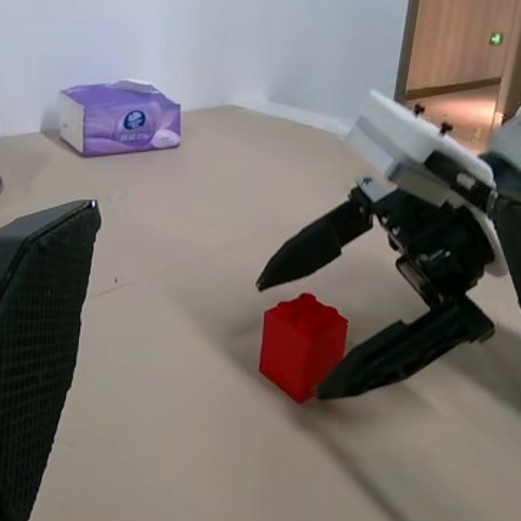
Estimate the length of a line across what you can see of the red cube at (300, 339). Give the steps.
Physical span ≈ 4.8 cm
Opposite edges: (269, 378), (328, 305)
Apparent span = sqrt((328 - 269)^2 + (378 - 305)^2) = 94 px
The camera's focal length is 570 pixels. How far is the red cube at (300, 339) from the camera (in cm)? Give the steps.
Depth = focal length * physical span / apparent span = 570 * 4.8 / 94 = 29.1 cm
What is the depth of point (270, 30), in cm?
96.6
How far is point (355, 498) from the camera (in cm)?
22.8
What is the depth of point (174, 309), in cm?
35.2
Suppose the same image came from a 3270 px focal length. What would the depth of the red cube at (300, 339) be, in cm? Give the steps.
Depth = focal length * physical span / apparent span = 3270 * 4.8 / 94 = 167.0 cm
